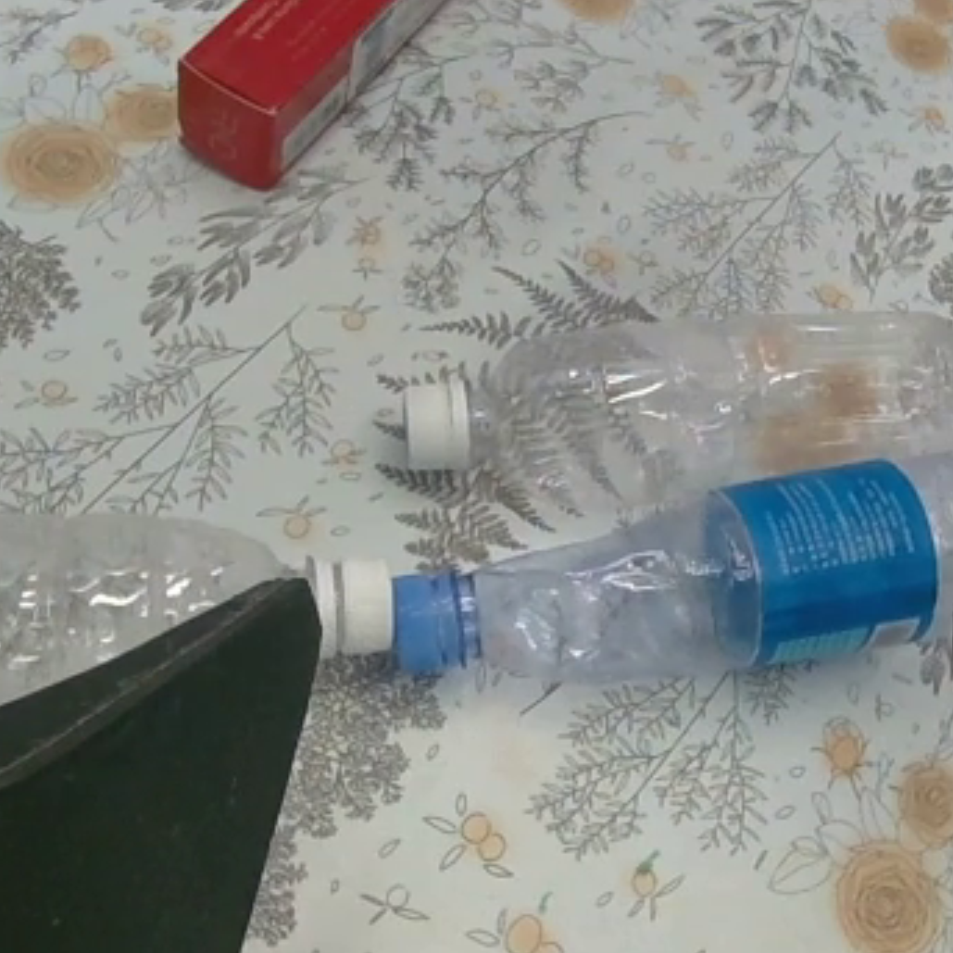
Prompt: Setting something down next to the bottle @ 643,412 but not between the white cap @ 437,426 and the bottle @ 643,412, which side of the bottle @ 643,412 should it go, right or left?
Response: right

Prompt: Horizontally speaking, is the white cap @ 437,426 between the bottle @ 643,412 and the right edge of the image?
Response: no

